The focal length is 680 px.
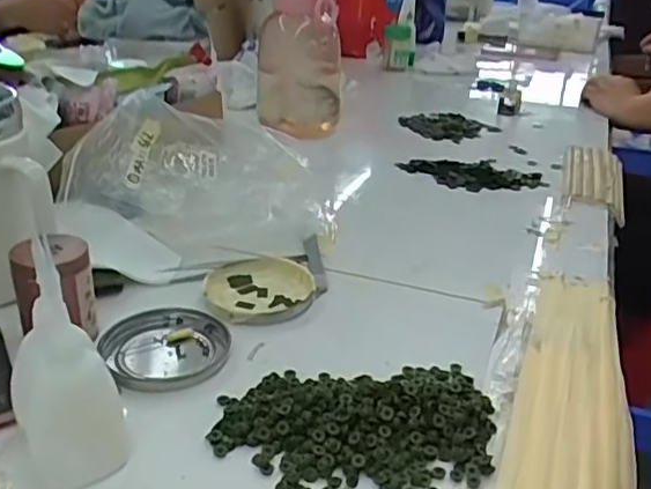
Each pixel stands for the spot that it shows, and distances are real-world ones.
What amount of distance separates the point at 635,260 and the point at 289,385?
946 mm

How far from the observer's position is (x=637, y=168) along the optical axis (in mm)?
1819

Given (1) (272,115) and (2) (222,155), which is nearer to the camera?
(2) (222,155)

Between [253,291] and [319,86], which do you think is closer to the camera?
[253,291]

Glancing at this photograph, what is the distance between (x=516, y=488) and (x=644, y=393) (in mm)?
970

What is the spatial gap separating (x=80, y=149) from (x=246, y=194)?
14.1 cm

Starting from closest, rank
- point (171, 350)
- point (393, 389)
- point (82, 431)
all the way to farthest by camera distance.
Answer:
point (82, 431) → point (393, 389) → point (171, 350)

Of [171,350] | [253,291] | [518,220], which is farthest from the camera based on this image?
[518,220]

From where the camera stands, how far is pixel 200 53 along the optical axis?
730 millimetres

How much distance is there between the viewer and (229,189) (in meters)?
0.602

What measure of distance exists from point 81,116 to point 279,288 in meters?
0.251

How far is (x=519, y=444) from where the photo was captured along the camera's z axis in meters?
0.362

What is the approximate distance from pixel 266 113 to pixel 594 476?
2.112 feet

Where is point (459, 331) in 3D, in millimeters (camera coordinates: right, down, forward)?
(97, 63, 492)

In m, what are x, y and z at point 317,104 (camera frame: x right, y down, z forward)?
(-0.010, -0.181, 0.890)

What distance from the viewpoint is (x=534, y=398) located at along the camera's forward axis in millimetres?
394

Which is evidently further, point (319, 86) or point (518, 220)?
point (319, 86)

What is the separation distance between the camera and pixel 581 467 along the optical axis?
346mm

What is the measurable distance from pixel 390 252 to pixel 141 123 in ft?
1.293

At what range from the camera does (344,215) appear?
862mm

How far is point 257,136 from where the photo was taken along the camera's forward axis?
61.3 cm

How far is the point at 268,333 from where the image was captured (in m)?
0.464

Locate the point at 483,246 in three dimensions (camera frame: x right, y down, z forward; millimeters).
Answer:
(190, 3, 818)
